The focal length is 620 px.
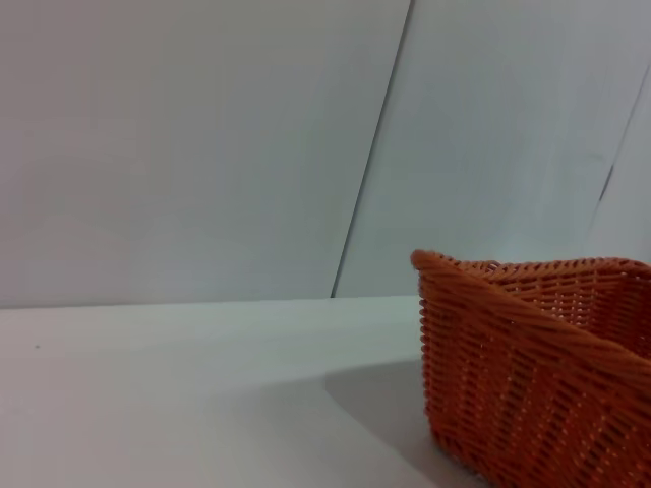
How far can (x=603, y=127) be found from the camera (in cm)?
73.5

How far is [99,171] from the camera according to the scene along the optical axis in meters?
0.441

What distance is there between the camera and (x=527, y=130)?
2.177 ft

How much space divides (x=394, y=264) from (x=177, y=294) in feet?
0.771

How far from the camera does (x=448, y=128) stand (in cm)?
60.1

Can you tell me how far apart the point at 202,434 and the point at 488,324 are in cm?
17.9

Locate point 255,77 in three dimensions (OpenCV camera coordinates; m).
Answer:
(-0.048, -0.129, 0.474)

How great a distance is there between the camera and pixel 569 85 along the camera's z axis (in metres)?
0.669

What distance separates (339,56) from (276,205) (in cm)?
13.4

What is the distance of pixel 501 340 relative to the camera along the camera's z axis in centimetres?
34.6

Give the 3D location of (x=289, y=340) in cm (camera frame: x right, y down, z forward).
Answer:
(-2.5, 7.9, 52.0)

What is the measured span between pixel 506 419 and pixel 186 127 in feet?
0.974

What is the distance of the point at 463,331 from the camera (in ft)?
1.209

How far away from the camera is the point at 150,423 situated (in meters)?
0.369

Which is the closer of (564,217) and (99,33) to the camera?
(99,33)

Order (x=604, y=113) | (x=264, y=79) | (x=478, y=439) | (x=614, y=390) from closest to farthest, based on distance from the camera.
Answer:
(x=614, y=390) < (x=478, y=439) < (x=264, y=79) < (x=604, y=113)

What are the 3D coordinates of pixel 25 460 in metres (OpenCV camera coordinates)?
(-0.149, 0.109, 0.318)

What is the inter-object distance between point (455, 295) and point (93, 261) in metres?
0.270

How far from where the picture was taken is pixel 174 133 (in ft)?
1.504

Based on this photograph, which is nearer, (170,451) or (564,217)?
(170,451)

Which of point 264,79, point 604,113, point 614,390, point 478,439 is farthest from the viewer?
point 604,113

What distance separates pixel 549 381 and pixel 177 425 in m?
0.214
